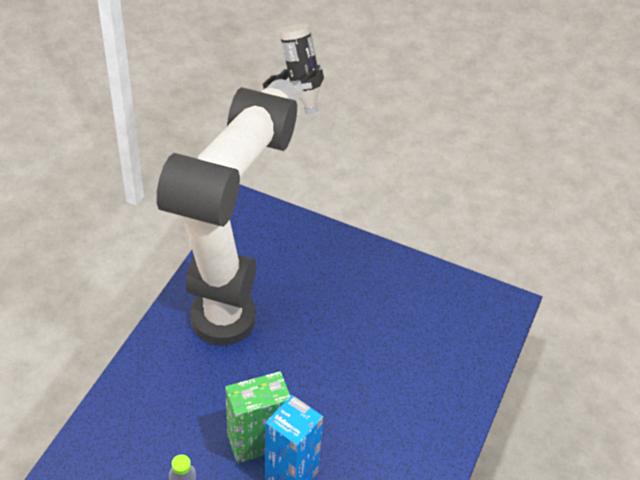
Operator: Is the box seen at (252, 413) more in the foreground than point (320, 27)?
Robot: yes
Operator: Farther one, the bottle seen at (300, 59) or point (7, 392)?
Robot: point (7, 392)
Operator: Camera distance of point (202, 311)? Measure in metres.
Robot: 2.06
